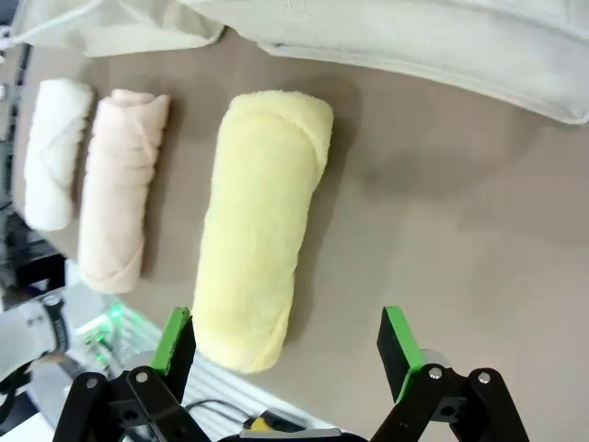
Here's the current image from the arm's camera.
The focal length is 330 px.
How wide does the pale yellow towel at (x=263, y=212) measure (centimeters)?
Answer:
7.0 centimeters
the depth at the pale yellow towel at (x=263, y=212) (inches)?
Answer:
8.4 inches
